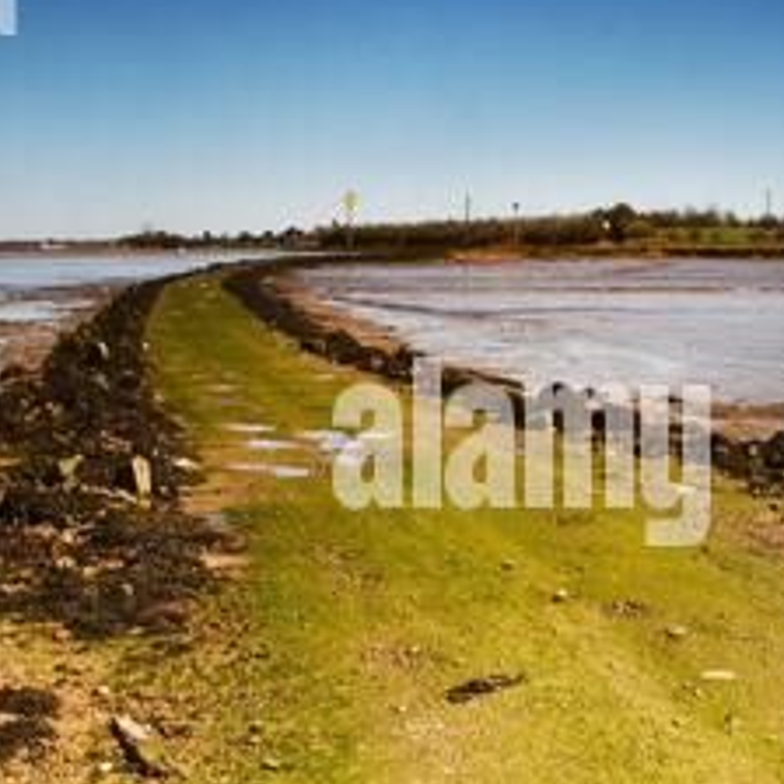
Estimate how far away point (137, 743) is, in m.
6.275
